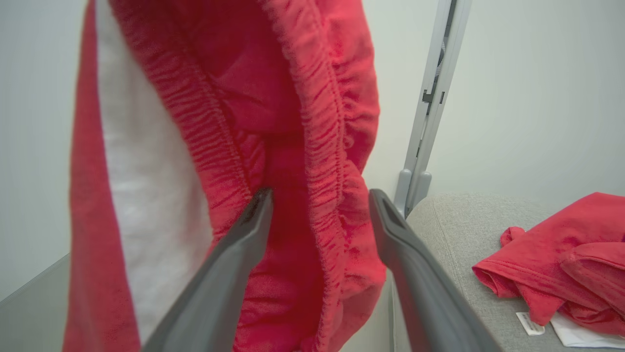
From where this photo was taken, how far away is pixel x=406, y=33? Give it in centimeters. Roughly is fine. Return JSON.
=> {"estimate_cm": 66}
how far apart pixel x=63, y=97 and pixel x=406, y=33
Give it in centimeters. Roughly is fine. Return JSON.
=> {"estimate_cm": 93}
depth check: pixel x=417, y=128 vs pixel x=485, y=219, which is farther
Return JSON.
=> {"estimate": "pixel x=417, y=128"}
